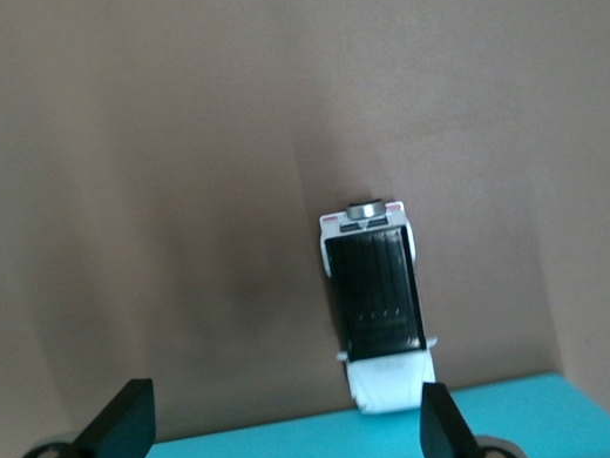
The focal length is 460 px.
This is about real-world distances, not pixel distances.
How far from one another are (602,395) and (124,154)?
341 mm

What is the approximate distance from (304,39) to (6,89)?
18.5 centimetres

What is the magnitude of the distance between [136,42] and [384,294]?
0.672 feet

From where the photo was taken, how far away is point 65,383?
31.5 cm

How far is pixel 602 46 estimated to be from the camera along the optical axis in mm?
249

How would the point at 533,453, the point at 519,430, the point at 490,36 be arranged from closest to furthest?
the point at 533,453, the point at 519,430, the point at 490,36

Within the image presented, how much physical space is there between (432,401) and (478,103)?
0.190m

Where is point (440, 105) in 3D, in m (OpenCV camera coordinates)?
(0.079, -0.073, 0.262)

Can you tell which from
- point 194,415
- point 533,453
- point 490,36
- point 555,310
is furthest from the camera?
point 194,415

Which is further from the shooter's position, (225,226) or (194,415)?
(194,415)

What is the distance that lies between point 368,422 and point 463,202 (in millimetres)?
146

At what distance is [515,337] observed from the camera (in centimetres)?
28.3

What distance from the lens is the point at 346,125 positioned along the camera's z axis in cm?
26.9

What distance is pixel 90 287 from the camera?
30.1cm

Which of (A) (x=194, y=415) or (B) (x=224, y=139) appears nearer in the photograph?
(B) (x=224, y=139)

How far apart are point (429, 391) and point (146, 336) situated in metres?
0.221

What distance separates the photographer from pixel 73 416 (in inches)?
12.56

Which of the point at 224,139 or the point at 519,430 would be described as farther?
the point at 224,139

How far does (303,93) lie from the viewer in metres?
0.268

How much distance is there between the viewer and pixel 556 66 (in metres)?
0.253

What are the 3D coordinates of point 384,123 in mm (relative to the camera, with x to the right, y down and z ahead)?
(47, -62, 267)

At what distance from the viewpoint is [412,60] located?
25.9 cm

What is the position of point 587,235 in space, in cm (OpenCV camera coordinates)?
(17.2, 0.4, 26.9)
